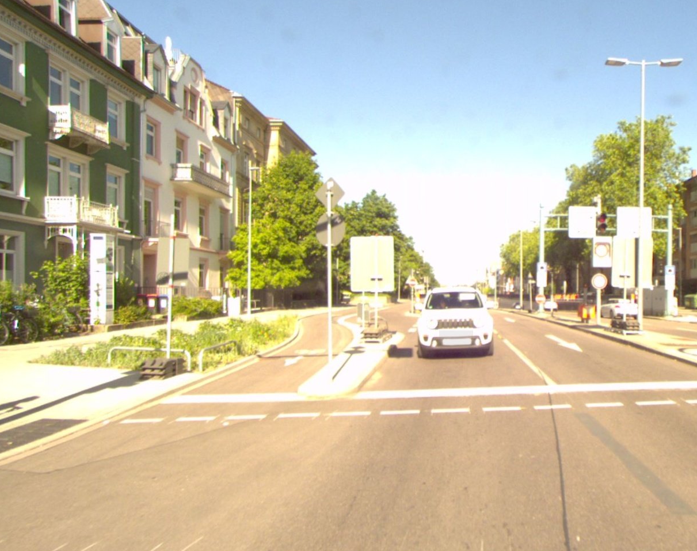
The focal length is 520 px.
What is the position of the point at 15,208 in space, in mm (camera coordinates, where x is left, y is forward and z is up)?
(12272, 23618, 2492)

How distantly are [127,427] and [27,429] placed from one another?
1.17 meters

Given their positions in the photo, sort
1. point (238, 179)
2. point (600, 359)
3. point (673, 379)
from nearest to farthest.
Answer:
1. point (673, 379)
2. point (600, 359)
3. point (238, 179)

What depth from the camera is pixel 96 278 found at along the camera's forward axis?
21042 millimetres

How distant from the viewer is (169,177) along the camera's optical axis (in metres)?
34.3

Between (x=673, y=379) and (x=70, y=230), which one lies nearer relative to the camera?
(x=673, y=379)

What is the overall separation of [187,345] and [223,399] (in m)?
4.33

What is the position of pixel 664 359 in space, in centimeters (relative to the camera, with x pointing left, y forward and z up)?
(-694, 1025, -184)

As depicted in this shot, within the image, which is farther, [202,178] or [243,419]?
[202,178]

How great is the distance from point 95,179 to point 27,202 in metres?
4.46

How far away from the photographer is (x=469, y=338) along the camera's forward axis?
39.8ft

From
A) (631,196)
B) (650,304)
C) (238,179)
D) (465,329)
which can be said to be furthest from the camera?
(631,196)

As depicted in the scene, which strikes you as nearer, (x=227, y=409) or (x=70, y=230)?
(x=227, y=409)

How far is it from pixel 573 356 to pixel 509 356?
61.3 inches

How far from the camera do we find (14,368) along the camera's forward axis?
12.7 meters

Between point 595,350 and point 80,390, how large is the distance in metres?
11.2

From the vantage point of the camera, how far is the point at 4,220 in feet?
75.7

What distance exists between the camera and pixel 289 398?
29.5 ft

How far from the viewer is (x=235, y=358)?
12.9m

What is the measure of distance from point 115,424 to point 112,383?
9.56 feet

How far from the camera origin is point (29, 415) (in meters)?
8.49

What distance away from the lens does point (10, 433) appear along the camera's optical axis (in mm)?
7624

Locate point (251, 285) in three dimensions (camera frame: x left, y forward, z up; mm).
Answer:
(5976, 37386, -776)
